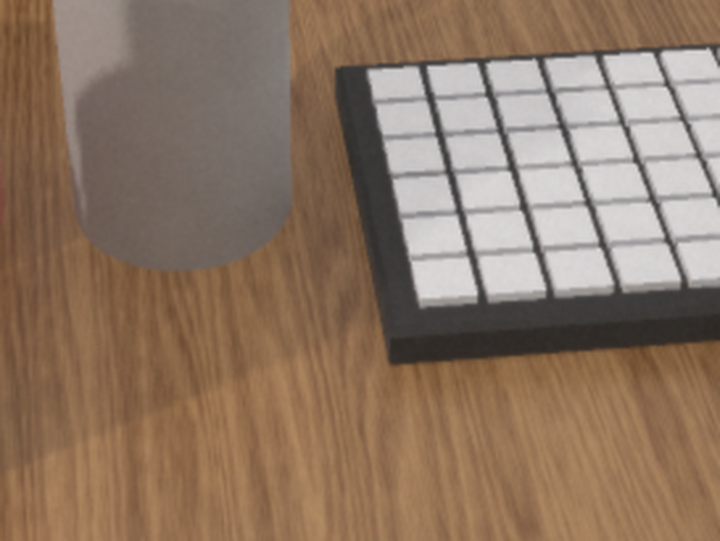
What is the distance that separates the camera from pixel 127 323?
0.540m

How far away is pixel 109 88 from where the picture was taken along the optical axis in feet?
1.709

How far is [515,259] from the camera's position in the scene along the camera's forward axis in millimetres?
538

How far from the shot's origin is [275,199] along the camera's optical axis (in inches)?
22.16

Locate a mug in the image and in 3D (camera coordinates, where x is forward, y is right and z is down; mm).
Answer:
(175, 64), at (512, -49, -55)

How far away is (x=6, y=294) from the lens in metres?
0.549
